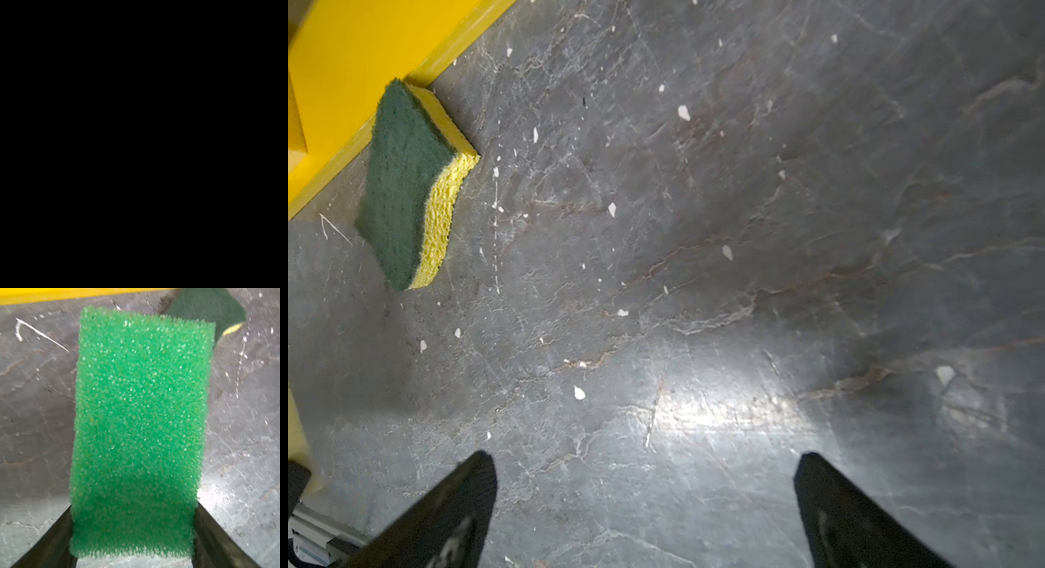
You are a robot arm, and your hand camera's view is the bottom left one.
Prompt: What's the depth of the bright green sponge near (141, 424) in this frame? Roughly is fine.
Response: 0.08 m

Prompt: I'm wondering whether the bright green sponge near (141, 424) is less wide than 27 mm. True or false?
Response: false

